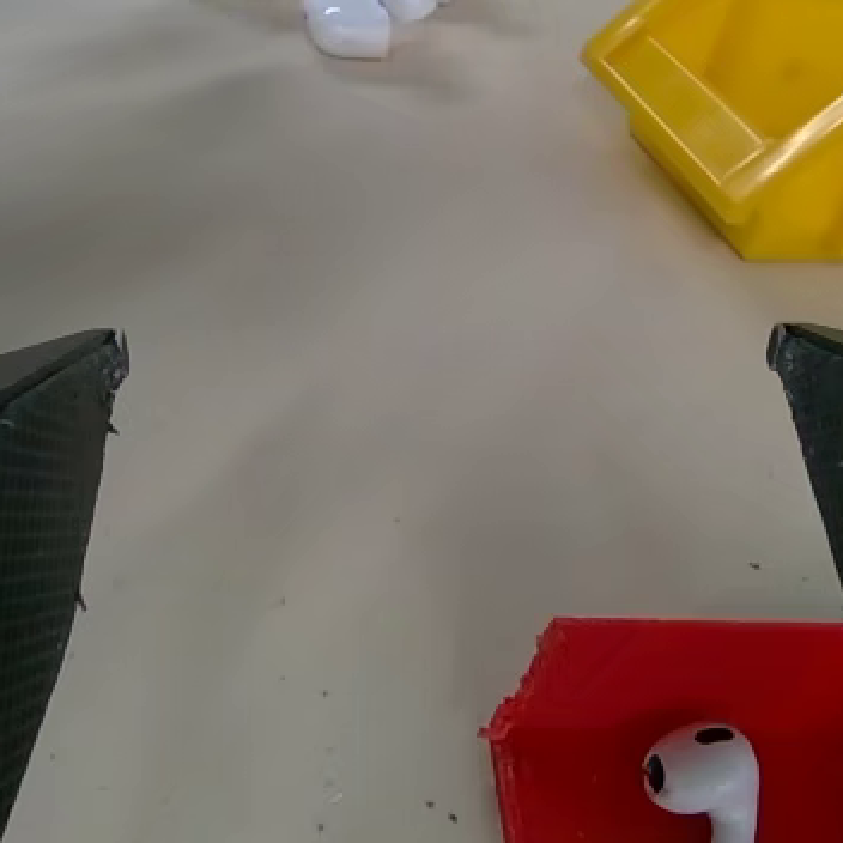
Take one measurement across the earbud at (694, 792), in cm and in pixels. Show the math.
Actual size ≈ 1.7 cm
Endpoints: (647, 792), (757, 792)
Apparent size = 757 - 647 = 110 px
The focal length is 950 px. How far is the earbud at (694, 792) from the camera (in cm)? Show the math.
Depth = focal length × actual size / apparent size = 950 × 1.7 / 110 = 14.7 cm
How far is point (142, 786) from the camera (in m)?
0.149
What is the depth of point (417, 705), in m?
0.168
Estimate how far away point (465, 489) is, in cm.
21.1
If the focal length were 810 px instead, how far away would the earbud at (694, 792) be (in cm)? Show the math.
Depth = focal length × actual size / apparent size = 810 × 1.7 / 110 = 12.5 cm
